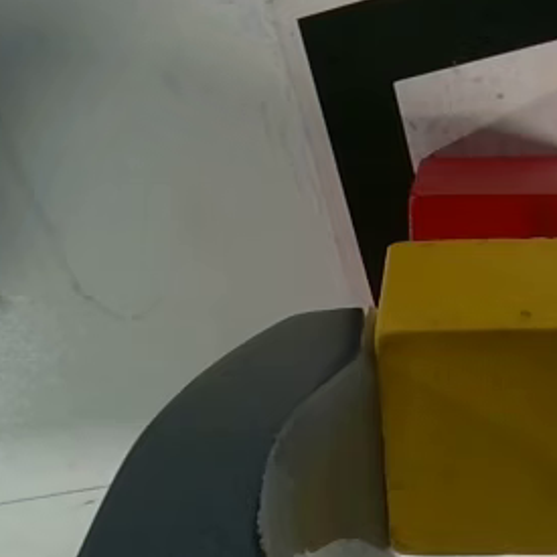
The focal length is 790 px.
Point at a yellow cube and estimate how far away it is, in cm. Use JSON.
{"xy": [519, 347], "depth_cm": 10.2}
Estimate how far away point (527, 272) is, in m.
0.116
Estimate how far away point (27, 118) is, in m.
0.194
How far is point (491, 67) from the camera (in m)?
0.180
